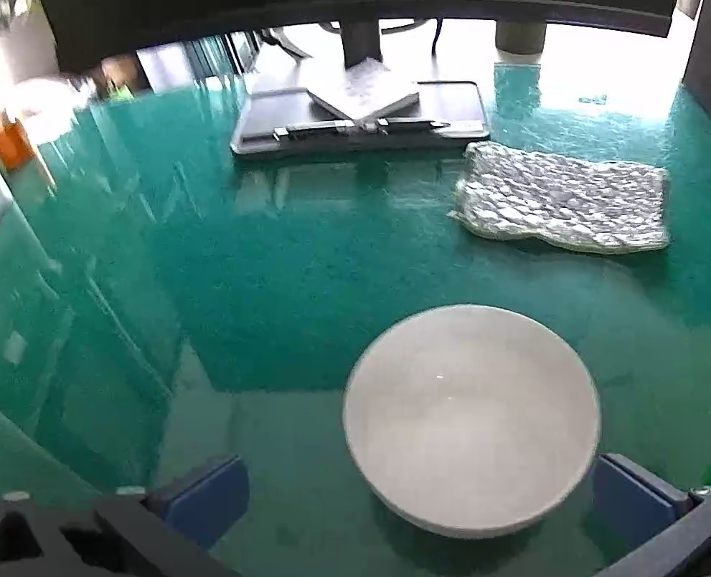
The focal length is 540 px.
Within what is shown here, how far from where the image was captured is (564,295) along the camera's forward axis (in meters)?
0.331

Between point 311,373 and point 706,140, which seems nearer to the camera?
point 311,373

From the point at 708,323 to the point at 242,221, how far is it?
0.349m

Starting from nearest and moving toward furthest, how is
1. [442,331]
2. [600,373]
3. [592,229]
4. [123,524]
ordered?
[123,524], [442,331], [600,373], [592,229]

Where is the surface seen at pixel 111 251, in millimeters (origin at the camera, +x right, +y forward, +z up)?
(-202, 410, 33)

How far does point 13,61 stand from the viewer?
4.159 feet

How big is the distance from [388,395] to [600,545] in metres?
0.134

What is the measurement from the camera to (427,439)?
0.750 ft

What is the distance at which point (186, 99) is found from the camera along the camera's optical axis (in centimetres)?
55.8

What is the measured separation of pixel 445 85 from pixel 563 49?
264 millimetres

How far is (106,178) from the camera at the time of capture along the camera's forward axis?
482 millimetres

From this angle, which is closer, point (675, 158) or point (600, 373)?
point (600, 373)

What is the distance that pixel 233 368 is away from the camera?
32.2 centimetres

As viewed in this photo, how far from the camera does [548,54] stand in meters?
0.653

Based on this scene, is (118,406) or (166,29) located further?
(166,29)

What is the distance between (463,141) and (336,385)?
0.807 ft

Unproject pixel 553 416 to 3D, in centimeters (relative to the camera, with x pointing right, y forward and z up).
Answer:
(8.8, 22.3, -5.7)

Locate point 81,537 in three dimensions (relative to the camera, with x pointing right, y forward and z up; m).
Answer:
(-0.051, 0.080, -0.043)

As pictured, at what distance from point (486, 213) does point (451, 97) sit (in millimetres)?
164

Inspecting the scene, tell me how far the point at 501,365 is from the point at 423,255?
13.7 cm

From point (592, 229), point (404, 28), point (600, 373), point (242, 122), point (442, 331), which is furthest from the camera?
point (404, 28)

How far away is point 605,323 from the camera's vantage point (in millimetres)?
313

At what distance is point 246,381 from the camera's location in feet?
1.031
